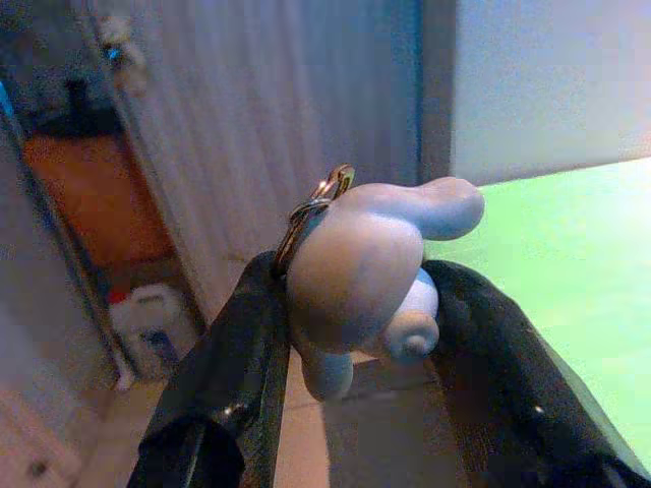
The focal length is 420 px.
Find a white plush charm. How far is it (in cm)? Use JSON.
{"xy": [360, 290], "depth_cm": 7.4}
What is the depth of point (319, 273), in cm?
7.6
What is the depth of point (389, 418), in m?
0.890
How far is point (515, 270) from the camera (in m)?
0.494
